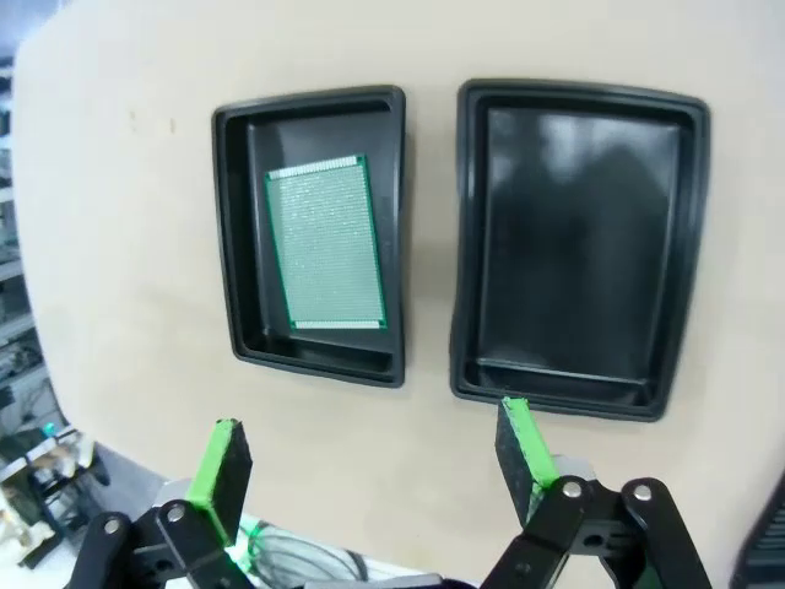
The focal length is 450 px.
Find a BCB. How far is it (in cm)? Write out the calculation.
Position in the image: (325, 241)
Endpoints: (314, 162), (336, 328)
Size in pixels = √((336 − 314)² + (328 − 162)²) = 167 px
True size ≈ 12.1 cm
Depth = focal length × true size / size in pixels = 450 × 12.1 / 167 = 32.6 cm
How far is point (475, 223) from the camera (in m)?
0.24
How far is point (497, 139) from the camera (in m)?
0.25
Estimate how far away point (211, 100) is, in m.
0.30
